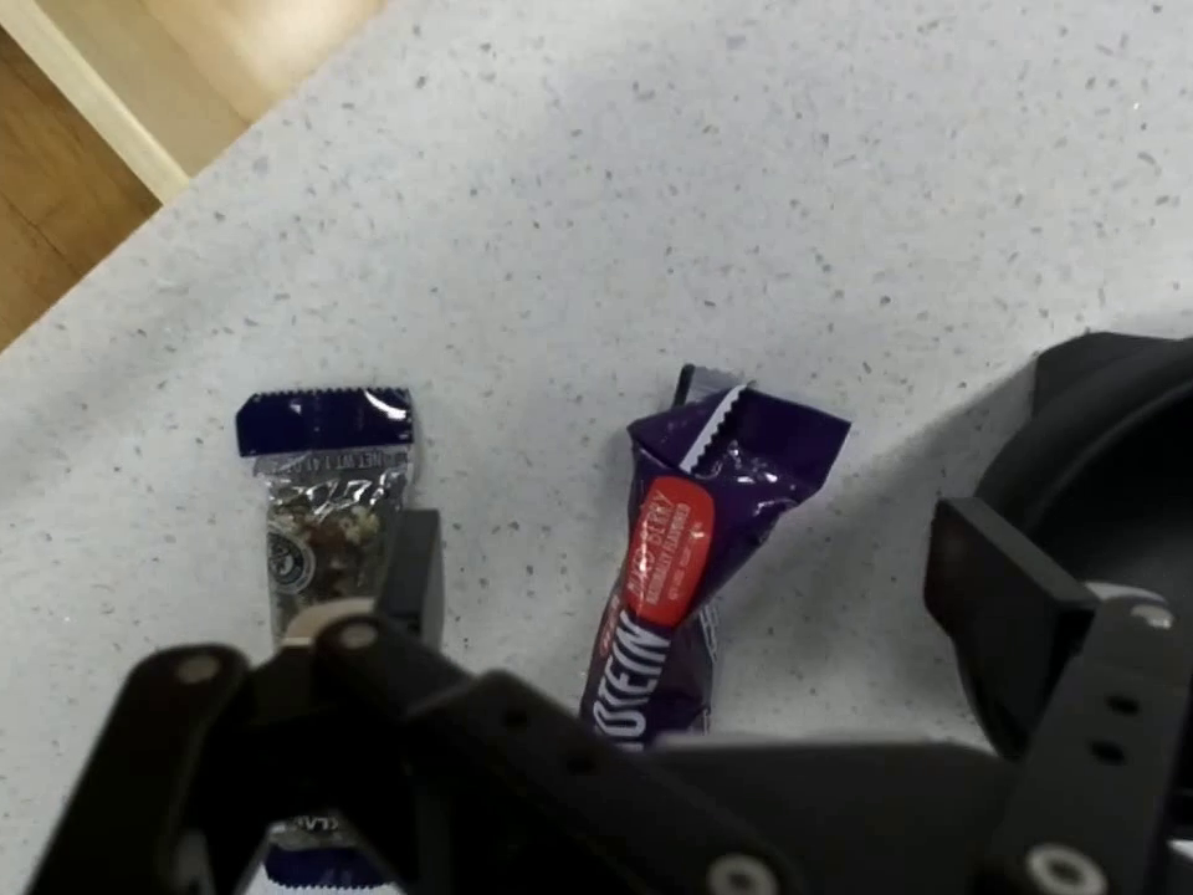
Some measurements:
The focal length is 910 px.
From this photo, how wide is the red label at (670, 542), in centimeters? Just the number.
1.9
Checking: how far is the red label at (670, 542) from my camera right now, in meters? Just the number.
0.221
